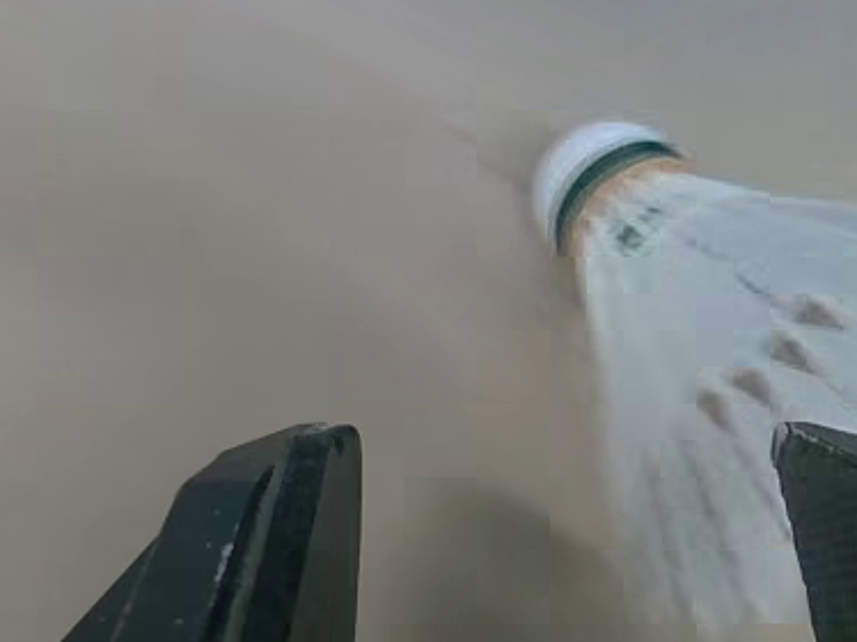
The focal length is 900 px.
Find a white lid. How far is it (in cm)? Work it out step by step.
Location: (585, 143)
Endpoints: (537, 212), (631, 125)
Size in the image = sqrt((631 - 537)^2 + (212 - 125)^2) = 128 px
Real size ≈ 2.4 cm
Distance from the camera = focal length * real size / size in the image = 900 * 2.4 / 128 = 16.9 cm
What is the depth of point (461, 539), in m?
0.124
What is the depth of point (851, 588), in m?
0.082
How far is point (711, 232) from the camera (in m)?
0.152
